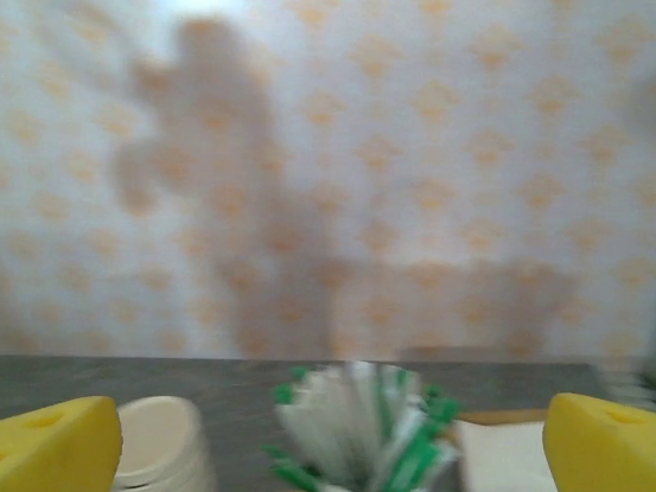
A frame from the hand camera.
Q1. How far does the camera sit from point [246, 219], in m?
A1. 0.679 metres

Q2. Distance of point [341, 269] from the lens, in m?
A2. 0.696 metres

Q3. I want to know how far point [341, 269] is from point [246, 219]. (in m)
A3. 0.158 metres

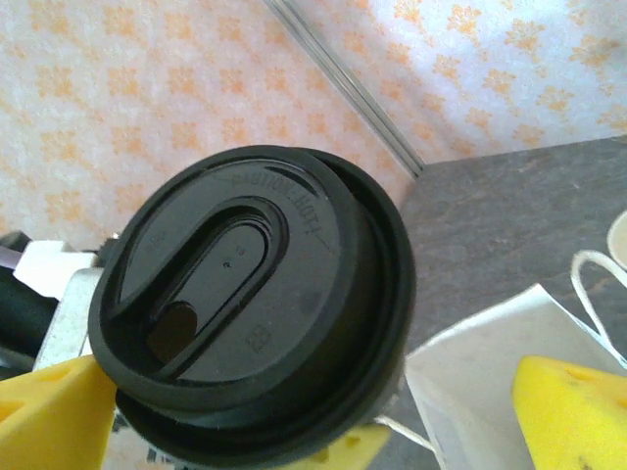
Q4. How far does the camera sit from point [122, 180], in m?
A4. 0.622 metres

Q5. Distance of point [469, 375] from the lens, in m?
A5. 0.315 metres

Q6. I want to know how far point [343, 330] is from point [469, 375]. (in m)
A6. 0.282 metres

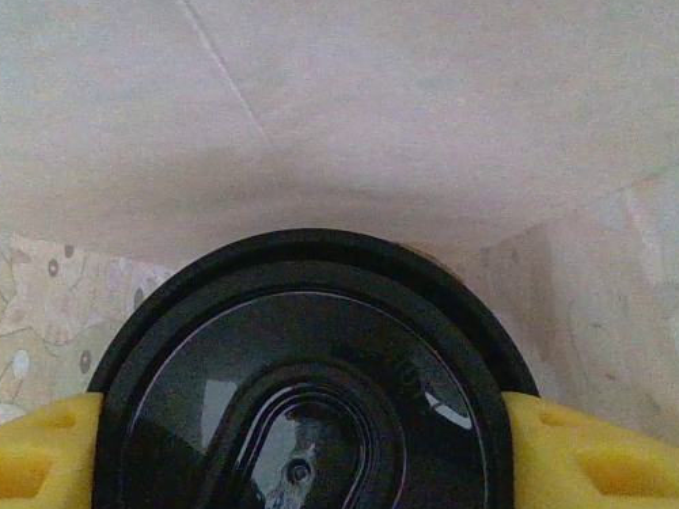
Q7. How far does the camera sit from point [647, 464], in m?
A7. 0.068 metres

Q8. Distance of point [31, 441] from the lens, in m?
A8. 0.067 metres

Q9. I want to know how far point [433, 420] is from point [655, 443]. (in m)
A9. 0.028 metres

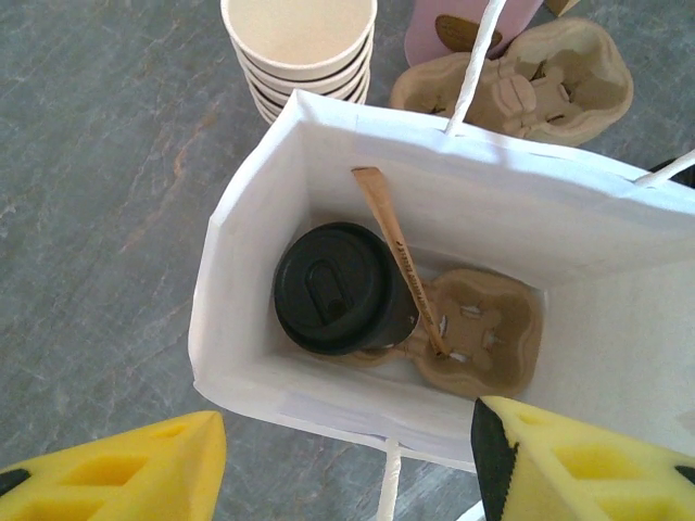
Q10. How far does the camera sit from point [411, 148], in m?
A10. 0.178 metres

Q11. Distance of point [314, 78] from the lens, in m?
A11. 0.249 metres

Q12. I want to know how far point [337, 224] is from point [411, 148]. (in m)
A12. 0.120 metres

